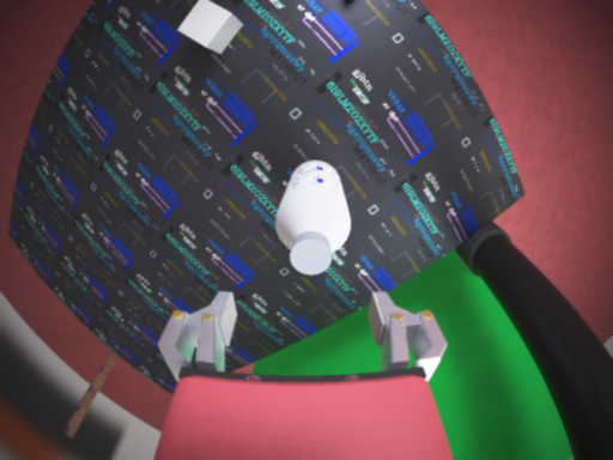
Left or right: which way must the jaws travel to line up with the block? Left.
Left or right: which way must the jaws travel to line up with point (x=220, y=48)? Left.
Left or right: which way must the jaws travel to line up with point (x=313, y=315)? Right.
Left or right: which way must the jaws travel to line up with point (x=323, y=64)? Right.
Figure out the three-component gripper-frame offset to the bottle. Right 0.8 cm / up 0.8 cm / forward 9.1 cm.
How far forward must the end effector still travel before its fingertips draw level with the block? 20.5 cm.
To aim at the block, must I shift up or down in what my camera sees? Up.
